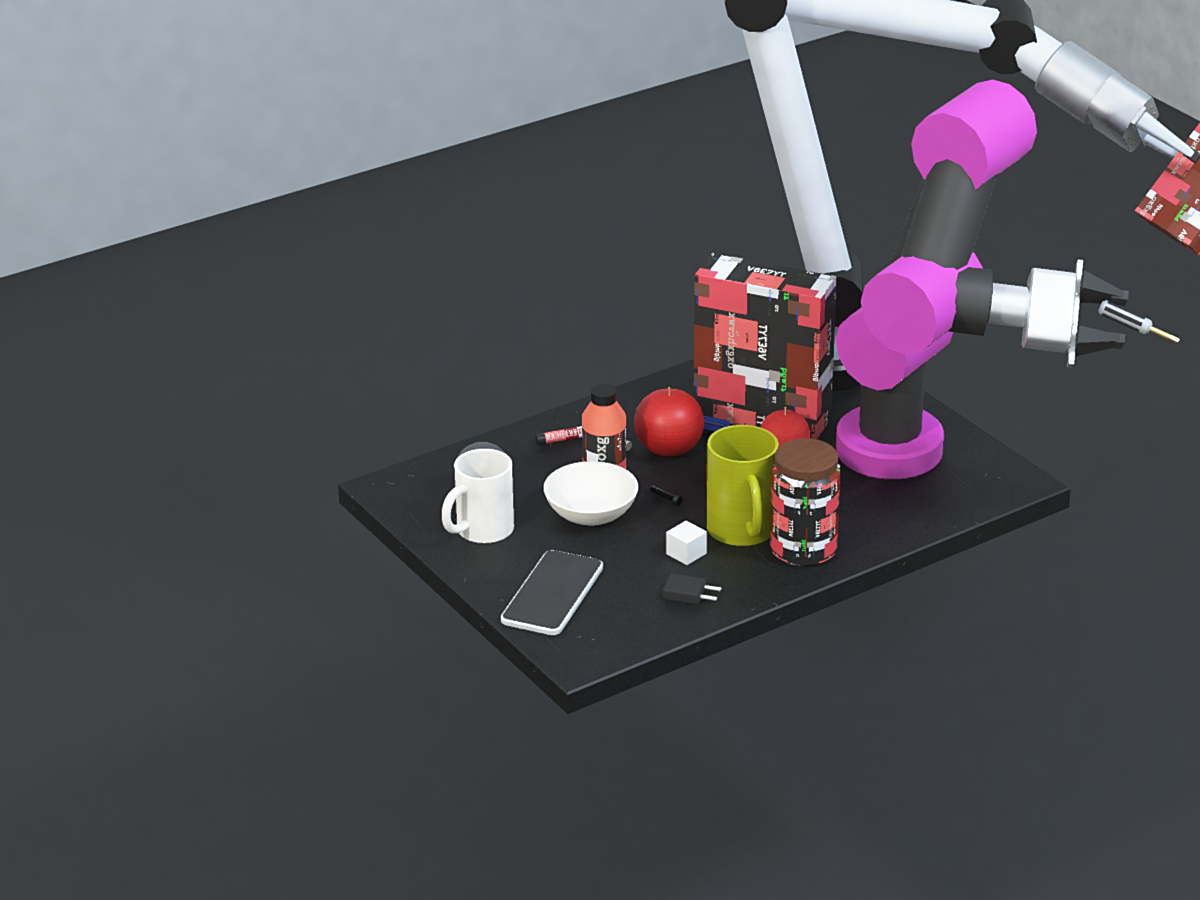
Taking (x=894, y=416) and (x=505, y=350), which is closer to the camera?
(x=894, y=416)

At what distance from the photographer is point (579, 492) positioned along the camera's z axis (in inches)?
133.25

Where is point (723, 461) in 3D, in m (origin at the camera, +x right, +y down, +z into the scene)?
(0.140, 0.013, 3.249)

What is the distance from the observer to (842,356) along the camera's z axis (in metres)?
3.373

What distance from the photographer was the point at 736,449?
130.83 inches

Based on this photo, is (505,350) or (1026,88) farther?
(1026,88)

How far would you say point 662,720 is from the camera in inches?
164.30

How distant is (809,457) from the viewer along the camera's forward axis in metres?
3.217

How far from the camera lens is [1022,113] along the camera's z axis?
10.403ft

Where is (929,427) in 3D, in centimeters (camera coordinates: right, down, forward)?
(39.5, -2.7, 344.8)

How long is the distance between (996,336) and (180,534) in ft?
4.927

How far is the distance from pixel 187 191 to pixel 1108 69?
95.95 inches

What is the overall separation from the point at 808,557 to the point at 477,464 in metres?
0.399

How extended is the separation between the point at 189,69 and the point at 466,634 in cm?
150.7

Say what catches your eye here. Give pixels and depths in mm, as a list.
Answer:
- phone (552, 592): 3213 mm
- block (686, 542): 3252 mm

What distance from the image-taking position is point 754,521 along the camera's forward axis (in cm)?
324.3

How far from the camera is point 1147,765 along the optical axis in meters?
4.074

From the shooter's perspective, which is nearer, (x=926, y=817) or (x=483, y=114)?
(x=926, y=817)
